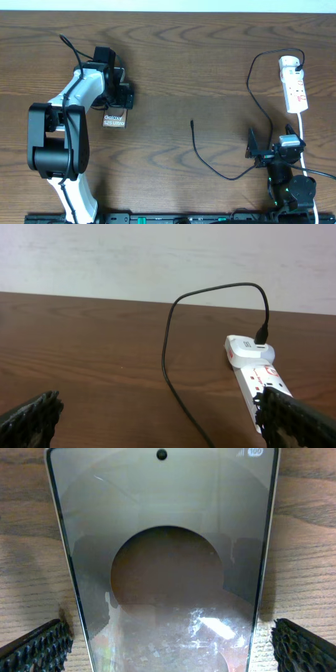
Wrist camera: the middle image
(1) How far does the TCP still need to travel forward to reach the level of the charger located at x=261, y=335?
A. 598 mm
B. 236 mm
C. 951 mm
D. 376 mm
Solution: B.
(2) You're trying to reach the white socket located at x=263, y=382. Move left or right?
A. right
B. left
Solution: A.
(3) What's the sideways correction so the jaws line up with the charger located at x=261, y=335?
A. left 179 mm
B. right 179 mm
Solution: B.
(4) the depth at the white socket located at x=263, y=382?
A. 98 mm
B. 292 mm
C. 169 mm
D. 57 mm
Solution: B.
